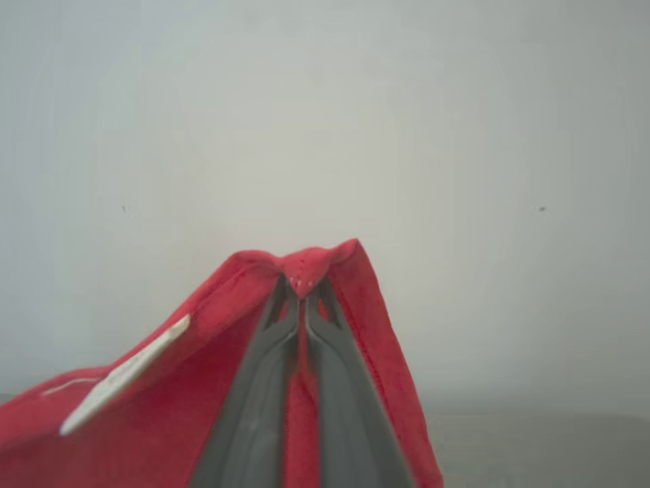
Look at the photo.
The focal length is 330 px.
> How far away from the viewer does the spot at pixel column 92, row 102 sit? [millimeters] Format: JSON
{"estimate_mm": 459}
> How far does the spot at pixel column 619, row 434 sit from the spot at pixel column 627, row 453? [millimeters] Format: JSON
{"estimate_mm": 30}
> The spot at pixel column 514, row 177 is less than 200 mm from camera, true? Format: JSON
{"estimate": false}
